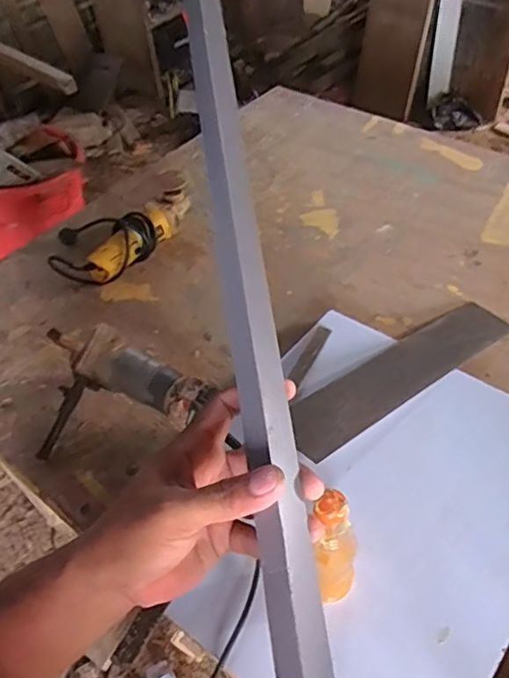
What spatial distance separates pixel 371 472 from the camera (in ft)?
2.44

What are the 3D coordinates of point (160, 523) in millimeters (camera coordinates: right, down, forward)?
(-52, 103, 302)

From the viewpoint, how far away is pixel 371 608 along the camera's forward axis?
627mm

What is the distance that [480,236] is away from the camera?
1109 mm

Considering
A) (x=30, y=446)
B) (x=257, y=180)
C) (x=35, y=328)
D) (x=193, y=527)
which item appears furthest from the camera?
(x=257, y=180)

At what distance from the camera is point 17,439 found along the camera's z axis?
2.824 ft

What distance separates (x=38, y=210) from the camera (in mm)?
1877

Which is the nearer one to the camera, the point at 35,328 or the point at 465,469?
the point at 465,469

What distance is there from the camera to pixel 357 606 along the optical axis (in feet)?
2.07

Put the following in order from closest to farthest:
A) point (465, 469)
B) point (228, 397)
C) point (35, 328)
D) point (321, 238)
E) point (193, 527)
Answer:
point (193, 527) < point (228, 397) < point (465, 469) < point (35, 328) < point (321, 238)

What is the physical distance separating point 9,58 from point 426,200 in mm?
1792

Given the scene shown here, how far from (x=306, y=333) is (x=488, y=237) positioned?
1.464ft

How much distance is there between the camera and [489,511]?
2.289ft

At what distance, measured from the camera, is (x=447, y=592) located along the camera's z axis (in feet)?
2.07

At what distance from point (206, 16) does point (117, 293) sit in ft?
2.19

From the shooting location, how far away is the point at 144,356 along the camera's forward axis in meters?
0.82

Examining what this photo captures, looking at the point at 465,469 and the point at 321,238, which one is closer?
the point at 465,469

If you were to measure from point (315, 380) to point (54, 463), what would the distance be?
0.42 metres

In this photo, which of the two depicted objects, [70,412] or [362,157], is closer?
[70,412]

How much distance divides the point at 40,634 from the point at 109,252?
33.14 inches

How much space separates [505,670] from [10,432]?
755mm

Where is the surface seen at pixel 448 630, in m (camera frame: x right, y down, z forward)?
(0.219, 0.330, 0.601)

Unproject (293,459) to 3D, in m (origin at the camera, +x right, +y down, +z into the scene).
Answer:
(0.024, 0.074, 0.333)
